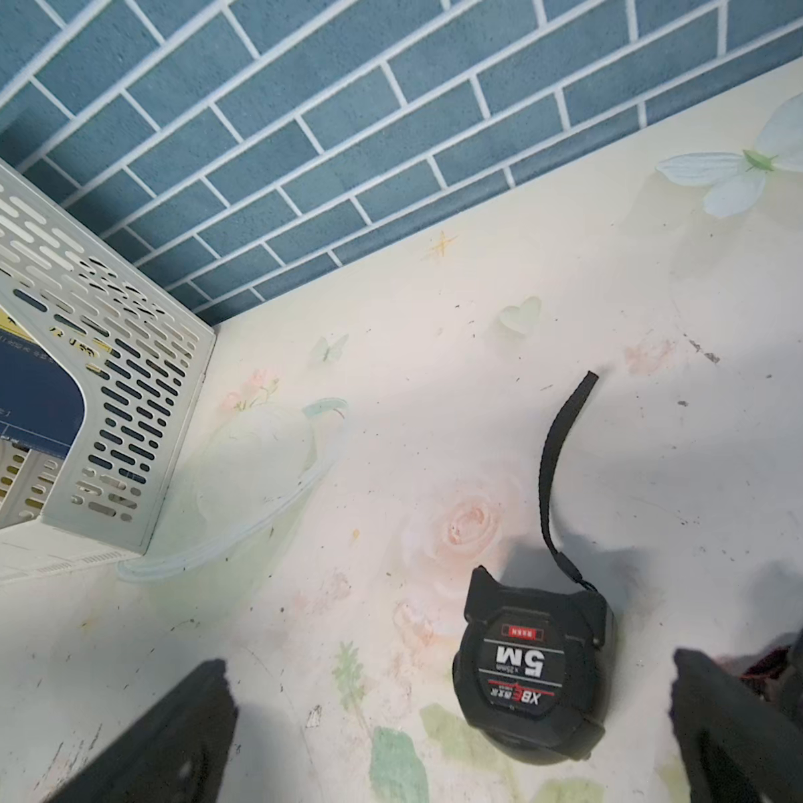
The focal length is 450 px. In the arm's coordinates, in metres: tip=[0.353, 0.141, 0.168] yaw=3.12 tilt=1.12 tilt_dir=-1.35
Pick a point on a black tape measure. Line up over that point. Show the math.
Black tape measure: at (535, 684)
Going straight down, the gripper lands at: (575, 711)
Offset right in the image: about -0.015 m
Offset up in the image: about 0.010 m
Image right, in the arm's axes = (cos(yaw), sin(yaw)) = (cos(3.12), sin(3.12)) = (-1.000, 0.022)
Image up, in the arm's axes = (-sin(yaw), cos(yaw)) = (-0.022, -1.000)
Move = offset right * image right + offset up * image up = -0.015 * (-1.000, 0.022) + 0.010 * (-0.022, -1.000) = (0.015, -0.010) m
Goal = tip + move = (0.353, 0.141) + (0.015, -0.010) = (0.368, 0.131) m
Length of the move = sqrt(0.015^2 + (-0.010)^2) = 0.018 m
Already lined up (within 0.02 m)? 0.018 < 0.02, so yes
